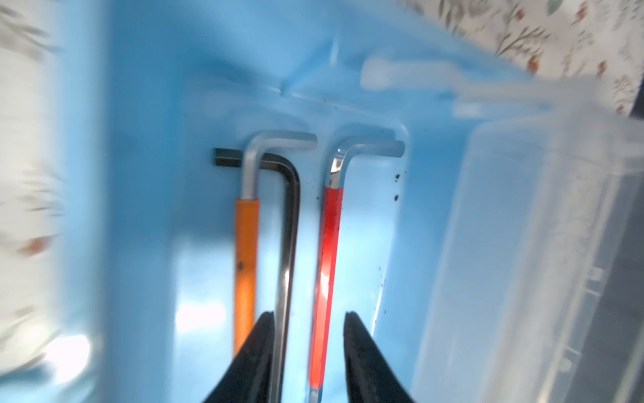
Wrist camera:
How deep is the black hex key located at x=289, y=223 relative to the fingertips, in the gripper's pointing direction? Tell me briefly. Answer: 5.0 cm or so.
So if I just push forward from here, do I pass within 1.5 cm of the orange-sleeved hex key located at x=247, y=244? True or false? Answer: False
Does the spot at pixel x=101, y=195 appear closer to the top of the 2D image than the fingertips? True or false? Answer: True.
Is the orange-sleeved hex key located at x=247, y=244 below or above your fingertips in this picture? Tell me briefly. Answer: In the picture, the orange-sleeved hex key located at x=247, y=244 is above the fingertips.
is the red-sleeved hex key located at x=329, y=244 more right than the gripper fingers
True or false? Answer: True
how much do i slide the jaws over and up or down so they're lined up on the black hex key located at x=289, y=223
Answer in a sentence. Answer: The offset is 1.1 cm left and 1.5 cm up.
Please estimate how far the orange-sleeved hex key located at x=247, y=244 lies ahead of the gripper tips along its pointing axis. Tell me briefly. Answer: Estimated 3.0 cm.
